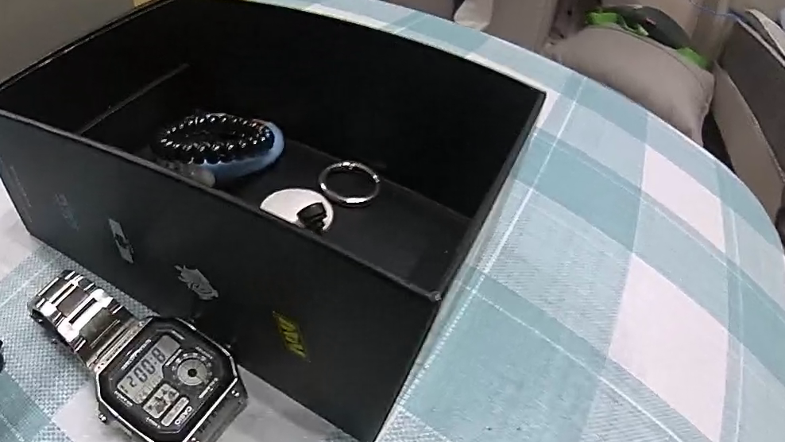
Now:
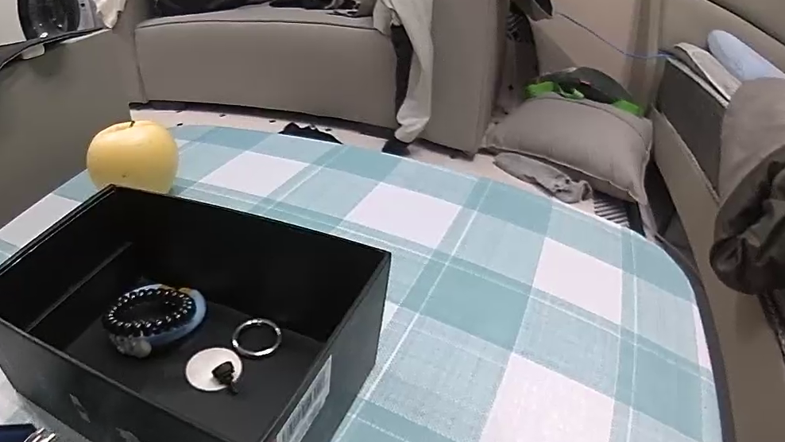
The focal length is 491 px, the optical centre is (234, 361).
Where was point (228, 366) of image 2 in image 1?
[318, 208]
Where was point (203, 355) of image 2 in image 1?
[281, 196]
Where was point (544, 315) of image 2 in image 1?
[656, 222]
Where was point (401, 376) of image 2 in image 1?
[521, 254]
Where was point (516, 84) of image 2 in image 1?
[575, 10]
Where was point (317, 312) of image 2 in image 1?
[430, 161]
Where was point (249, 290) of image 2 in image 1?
[343, 125]
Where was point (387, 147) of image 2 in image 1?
hidden
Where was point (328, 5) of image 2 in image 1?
out of view
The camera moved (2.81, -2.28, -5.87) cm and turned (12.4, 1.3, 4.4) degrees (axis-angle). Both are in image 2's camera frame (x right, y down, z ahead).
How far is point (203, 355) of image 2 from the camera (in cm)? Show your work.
In image 1: (281, 196)
Lens distortion: small
With the camera's turn undone = (281, 196) rotated by (-12.4, -1.3, -4.4) degrees = (260, 305)
Parallax in x = 260 - 203 = 57 px
Pixels from centre = 260 - 234 = 26 px
Depth = (focal length · move right - pixels from centre · move ahead) / parallax = (491 · 2.81 - 26 · (-5.87)) / 57 = (1379.71 - (-152.62)) / 57 = 1532.33 / 57 = 26.9 cm
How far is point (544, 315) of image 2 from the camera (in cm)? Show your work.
In image 1: (656, 222)
Lens distortion: too large to triangulate
Depth by eye ≈ 26.5 cm
